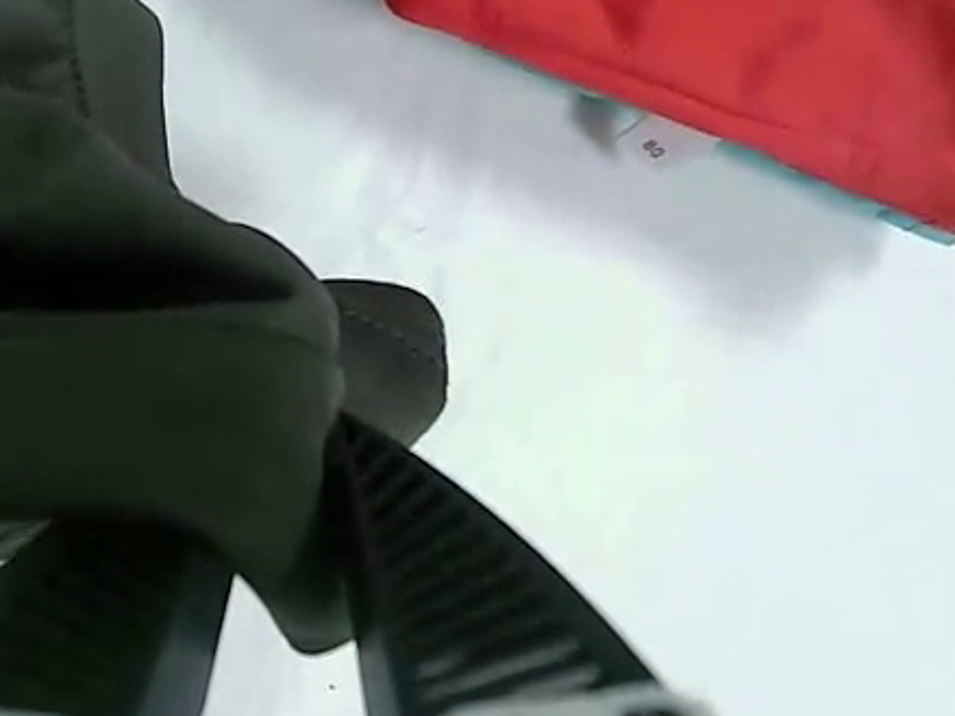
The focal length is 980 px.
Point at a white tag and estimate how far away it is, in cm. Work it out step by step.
Location: (655, 140)
Edges: (626, 130), (695, 156)
Apparent size = √((695 - 626)² + (156 - 130)²) = 74 px
True size ≈ 1.6 cm
Distance = focal length · true size / apparent size = 980 · 1.6 / 74 = 21.2 cm
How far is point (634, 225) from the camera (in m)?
0.221
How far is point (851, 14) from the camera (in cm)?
19.4
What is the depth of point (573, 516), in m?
0.219
